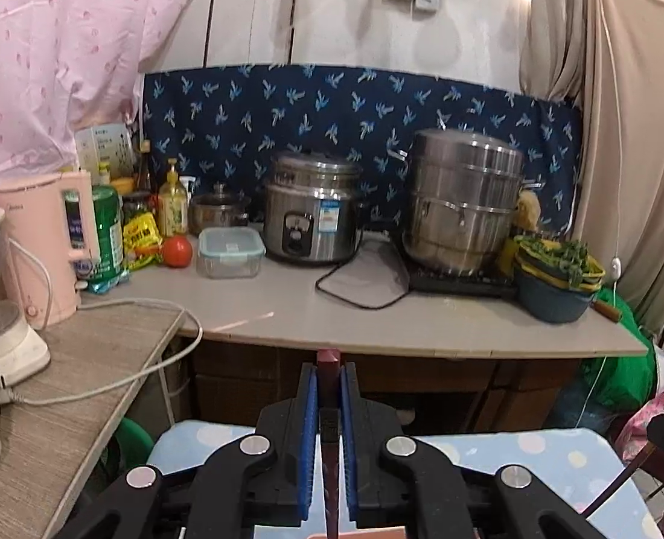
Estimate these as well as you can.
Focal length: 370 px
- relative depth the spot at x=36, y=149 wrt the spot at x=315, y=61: -48.8 cm.
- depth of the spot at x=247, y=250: 81.0 cm.
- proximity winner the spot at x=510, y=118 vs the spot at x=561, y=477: The spot at x=561, y=477.
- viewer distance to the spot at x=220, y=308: 68.9 cm.
